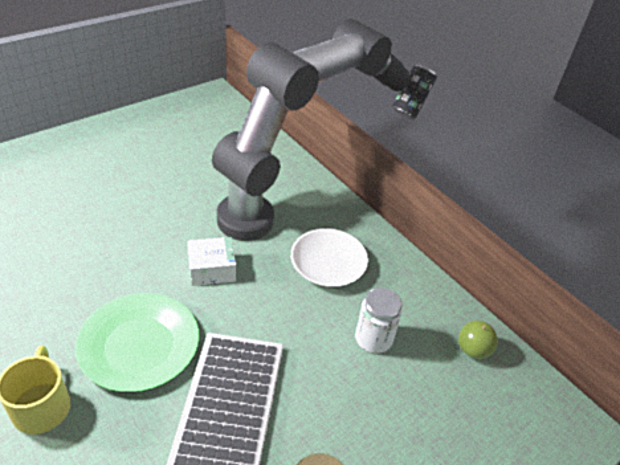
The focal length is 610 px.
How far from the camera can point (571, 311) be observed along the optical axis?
3.319ft

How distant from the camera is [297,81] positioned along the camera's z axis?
1.059 meters

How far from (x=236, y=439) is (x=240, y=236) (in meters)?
0.423

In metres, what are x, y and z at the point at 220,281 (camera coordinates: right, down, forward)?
(-0.165, 0.091, 1.150)

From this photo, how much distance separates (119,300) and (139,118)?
57.0 cm

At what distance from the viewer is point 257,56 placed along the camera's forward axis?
3.535 ft

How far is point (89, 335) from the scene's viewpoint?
1.034m

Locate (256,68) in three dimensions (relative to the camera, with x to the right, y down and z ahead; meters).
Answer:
(-0.093, -0.287, 1.077)

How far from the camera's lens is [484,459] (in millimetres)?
947

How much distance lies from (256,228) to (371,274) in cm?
24.4

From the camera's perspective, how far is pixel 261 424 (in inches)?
37.23

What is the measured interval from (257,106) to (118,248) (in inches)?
15.16

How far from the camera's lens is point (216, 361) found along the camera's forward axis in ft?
3.343

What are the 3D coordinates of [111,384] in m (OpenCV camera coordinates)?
(-0.306, 0.236, 0.970)

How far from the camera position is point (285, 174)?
1393 millimetres

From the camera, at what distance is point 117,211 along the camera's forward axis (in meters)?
1.265

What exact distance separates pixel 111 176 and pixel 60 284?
11.87 inches

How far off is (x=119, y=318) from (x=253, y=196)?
12.87 inches
